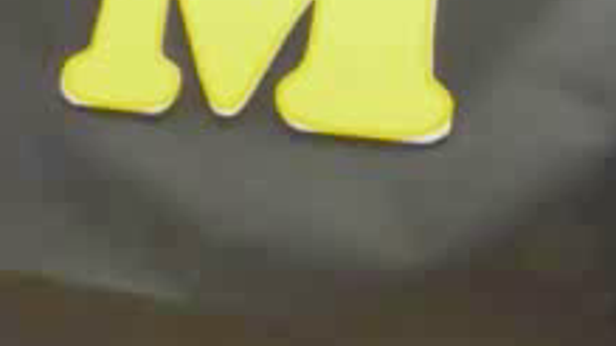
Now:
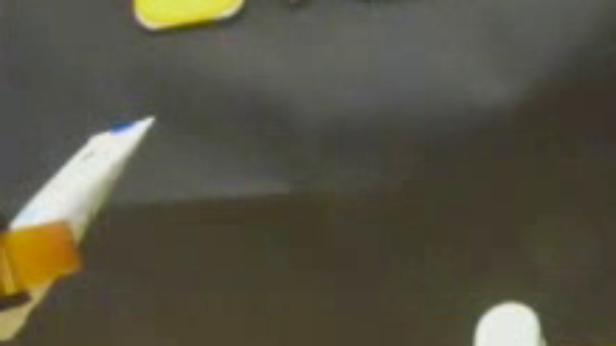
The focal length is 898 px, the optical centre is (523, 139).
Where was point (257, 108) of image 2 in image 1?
[159, 209]
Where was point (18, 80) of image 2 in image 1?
out of view
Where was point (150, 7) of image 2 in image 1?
[78, 81]
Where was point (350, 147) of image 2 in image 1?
[240, 271]
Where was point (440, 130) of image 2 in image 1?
[331, 275]
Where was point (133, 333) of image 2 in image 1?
out of view
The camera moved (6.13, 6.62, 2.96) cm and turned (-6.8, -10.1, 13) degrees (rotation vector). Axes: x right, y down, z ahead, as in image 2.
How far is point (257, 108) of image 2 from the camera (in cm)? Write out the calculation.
In image 1: (159, 209)
Lens distortion: too large to triangulate
Depth ≈ 74.8 cm
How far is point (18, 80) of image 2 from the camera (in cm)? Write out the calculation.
In image 1: out of view, so can't triangulate
Depth ≈ 78.3 cm
